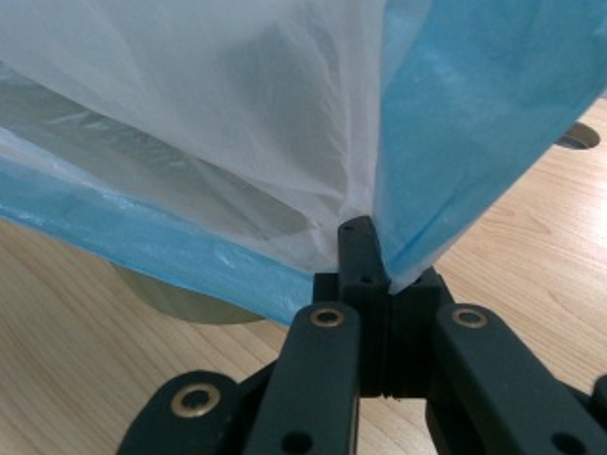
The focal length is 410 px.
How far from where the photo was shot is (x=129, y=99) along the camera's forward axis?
5.57 inches

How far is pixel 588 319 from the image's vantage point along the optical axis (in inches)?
8.26

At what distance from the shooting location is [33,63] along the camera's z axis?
0.134 m

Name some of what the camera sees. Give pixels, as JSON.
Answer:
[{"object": "blue band", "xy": [496, 114]}, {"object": "bag", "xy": [363, 203]}]

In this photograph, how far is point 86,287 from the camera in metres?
0.253

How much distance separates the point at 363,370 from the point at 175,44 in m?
0.109

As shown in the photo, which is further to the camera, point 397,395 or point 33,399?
point 33,399

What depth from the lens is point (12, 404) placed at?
20.5 cm

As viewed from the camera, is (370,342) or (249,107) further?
(249,107)

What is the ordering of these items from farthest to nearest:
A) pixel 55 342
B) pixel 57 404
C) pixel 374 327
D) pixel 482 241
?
pixel 482 241, pixel 55 342, pixel 57 404, pixel 374 327

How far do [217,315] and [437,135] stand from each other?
171mm

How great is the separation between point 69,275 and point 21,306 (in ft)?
0.091

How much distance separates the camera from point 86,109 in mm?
148

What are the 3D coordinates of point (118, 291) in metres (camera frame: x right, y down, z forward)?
(-0.107, 0.037, 0.249)

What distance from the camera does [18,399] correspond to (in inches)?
8.13

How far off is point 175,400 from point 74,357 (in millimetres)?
196

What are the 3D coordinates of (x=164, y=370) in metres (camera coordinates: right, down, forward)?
(-0.069, 0.071, 0.210)

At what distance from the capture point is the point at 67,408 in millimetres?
201
